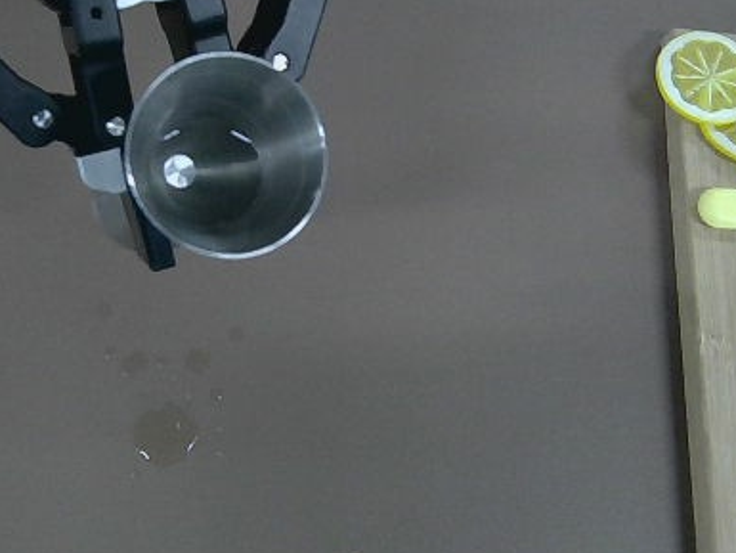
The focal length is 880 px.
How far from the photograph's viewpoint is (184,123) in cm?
22.7

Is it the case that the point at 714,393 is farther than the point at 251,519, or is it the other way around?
the point at 714,393

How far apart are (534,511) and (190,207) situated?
0.953ft

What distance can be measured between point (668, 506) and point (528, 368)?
97mm

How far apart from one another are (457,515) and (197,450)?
0.13 meters

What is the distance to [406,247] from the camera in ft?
1.57

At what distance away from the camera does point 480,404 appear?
0.46m

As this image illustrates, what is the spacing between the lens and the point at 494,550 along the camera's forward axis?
44.7cm

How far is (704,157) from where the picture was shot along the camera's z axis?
19.70 inches

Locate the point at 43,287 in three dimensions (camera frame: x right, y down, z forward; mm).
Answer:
(-164, 6, 438)

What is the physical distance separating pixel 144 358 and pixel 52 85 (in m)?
0.16

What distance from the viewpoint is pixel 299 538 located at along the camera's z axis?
432 millimetres

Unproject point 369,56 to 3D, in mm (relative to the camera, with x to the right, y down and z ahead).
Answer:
(1, -126, 502)

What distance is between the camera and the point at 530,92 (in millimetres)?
514

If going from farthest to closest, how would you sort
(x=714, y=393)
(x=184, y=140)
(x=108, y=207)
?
(x=714, y=393), (x=108, y=207), (x=184, y=140)

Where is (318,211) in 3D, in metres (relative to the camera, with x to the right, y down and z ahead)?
(-0.027, -0.035, 0.474)

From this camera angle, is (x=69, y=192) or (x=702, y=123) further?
(x=702, y=123)

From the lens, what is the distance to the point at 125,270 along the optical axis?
0.45 meters

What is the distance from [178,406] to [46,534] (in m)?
0.08

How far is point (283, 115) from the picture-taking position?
0.22 m

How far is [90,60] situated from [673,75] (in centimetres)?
37.6

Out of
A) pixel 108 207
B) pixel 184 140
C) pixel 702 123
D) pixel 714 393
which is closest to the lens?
pixel 184 140

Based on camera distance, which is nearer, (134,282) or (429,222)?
(134,282)
